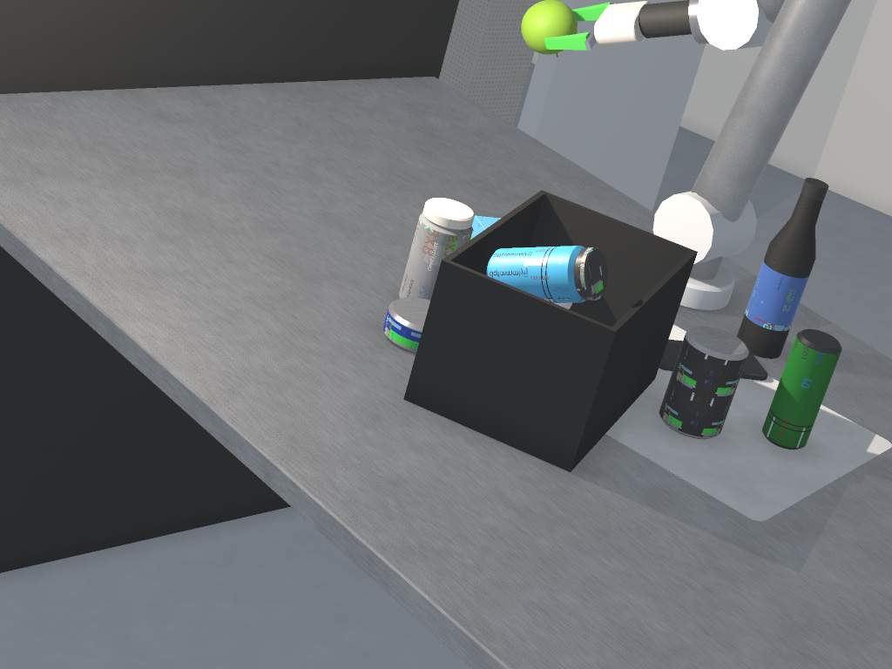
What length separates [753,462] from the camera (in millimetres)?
2168

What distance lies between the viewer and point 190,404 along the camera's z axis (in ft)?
6.565

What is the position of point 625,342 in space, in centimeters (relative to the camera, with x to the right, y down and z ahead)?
(18.9, 0.9, 203.7)

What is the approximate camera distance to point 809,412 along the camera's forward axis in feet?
7.205

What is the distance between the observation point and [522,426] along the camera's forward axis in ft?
6.710

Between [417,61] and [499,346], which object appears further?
[417,61]

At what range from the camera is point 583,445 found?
6.714 feet

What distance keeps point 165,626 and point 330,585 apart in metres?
0.328

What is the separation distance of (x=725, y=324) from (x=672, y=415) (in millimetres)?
354

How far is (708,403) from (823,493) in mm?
161

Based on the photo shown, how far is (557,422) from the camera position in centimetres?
202.7

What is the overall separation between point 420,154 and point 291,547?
83.8 centimetres

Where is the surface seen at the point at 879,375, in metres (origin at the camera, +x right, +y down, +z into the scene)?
(0.556, 0.053, 2.478)

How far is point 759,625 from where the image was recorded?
6.107 ft

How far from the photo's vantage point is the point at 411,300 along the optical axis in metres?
2.239

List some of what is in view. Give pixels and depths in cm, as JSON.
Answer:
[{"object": "jar", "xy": [552, 272], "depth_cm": 203.6}]

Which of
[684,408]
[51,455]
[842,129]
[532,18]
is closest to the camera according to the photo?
[684,408]
